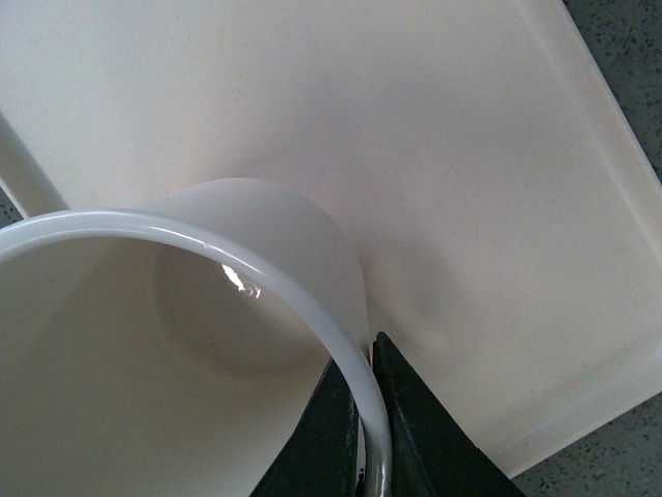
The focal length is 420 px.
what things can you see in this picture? white mug, white tray, dark gripper fingers, grey countertop
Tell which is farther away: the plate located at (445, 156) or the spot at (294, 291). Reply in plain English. Farther: the plate located at (445, 156)
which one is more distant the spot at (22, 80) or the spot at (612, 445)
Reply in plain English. The spot at (612, 445) is more distant.
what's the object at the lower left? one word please mug
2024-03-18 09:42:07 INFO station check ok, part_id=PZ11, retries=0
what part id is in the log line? PZ11
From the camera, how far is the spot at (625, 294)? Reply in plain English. About 18.0 centimetres from the camera.
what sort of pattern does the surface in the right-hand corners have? it's grey with lots of little specks.
